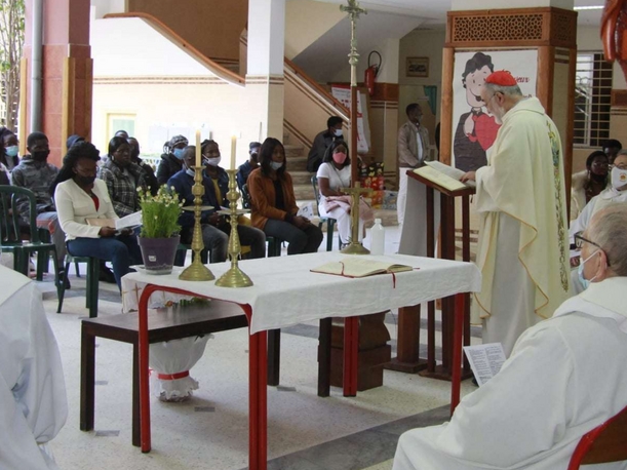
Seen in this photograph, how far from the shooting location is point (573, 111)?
7661 mm

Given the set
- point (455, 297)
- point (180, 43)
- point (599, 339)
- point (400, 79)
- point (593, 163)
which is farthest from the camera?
point (400, 79)

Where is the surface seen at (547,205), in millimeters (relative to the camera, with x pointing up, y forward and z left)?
(166, 5731, -1329)

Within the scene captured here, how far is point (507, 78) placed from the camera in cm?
583

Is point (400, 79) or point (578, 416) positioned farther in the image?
point (400, 79)

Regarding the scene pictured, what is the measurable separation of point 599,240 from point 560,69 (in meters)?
5.07

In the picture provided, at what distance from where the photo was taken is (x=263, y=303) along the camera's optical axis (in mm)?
4272

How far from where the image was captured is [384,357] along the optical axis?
601 centimetres

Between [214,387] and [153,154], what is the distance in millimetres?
11593

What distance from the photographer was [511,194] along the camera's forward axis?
565cm

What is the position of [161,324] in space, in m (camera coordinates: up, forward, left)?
(-0.42, 4.78, 0.72)

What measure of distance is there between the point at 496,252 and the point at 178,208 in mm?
1864

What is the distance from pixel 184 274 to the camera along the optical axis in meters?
4.64

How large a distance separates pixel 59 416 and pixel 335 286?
7.47 ft

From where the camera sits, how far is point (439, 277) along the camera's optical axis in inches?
206

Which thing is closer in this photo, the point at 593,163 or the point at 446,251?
the point at 446,251

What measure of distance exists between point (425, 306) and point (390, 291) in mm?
3774

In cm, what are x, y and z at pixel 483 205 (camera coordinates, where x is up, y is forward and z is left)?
(17, 573, -97)

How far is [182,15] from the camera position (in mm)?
19776

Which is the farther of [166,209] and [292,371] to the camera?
[292,371]

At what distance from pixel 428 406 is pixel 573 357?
3.10 m

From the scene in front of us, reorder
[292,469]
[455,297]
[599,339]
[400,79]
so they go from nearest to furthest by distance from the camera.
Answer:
[599,339] → [292,469] → [455,297] → [400,79]

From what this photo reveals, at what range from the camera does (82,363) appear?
4.97m
